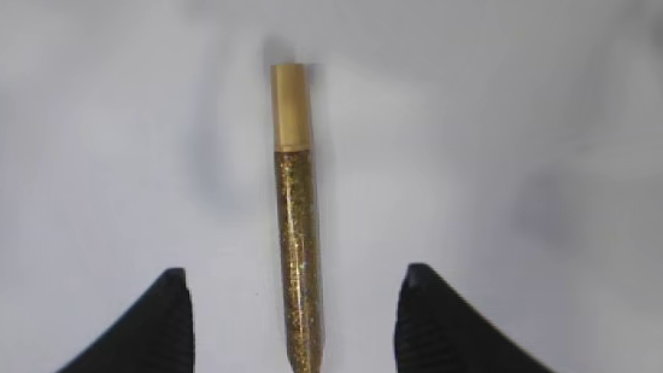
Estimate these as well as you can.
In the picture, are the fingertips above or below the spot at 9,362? In the picture, the fingertips are above the spot at 9,362.
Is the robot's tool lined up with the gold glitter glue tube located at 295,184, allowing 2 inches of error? yes
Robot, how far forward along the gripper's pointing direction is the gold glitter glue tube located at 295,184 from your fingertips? 9.5 centimetres from the fingertips.
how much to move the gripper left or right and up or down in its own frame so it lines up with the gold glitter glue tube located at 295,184 It's 0.3 centimetres to the right and 2.6 centimetres down in the gripper's frame.
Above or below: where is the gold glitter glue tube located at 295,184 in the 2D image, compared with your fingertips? The gold glitter glue tube located at 295,184 appears above the fingertips in the 2D image.
